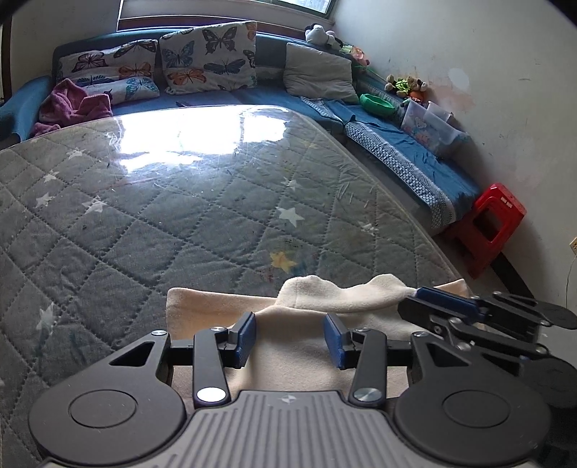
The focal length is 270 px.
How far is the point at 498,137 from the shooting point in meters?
1.243

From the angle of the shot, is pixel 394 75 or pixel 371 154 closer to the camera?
pixel 371 154

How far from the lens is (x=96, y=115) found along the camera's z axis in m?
0.812

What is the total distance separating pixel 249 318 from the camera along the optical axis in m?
0.129

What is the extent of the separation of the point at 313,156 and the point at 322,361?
28.6 centimetres

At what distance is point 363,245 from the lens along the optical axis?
10.61 inches

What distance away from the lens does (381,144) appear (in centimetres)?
130.5

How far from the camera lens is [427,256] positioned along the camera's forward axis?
291 millimetres

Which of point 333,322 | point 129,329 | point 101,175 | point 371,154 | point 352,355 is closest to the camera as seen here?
point 352,355

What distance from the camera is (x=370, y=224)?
11.69 inches

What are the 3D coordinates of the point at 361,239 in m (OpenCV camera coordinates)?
(0.077, -0.015, 0.275)

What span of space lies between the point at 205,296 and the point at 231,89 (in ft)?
5.277

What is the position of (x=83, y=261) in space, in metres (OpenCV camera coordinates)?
(-0.168, 0.006, 0.171)

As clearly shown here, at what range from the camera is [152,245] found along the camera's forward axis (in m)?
0.201

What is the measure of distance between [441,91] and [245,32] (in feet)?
4.685

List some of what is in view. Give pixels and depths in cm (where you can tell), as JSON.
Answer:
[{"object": "pink cloth", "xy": [72, 104]}, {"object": "red stool", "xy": [490, 226], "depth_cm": 128.8}, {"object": "grey quilted table", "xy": [180, 223], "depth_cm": 22.4}, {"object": "ridge", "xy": [343, 292], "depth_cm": 20.2}, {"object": "cream fleece garment", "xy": [296, 341], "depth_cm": 16.8}]

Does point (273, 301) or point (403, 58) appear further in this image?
point (403, 58)
